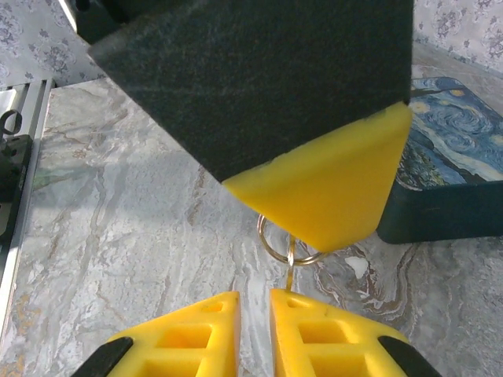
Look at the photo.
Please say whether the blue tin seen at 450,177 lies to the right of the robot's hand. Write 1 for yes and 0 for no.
1
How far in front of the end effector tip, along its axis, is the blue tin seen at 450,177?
14.6 centimeters
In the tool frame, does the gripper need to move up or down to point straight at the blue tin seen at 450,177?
down
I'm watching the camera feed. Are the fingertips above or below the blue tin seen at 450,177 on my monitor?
below
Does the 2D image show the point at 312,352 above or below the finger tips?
below
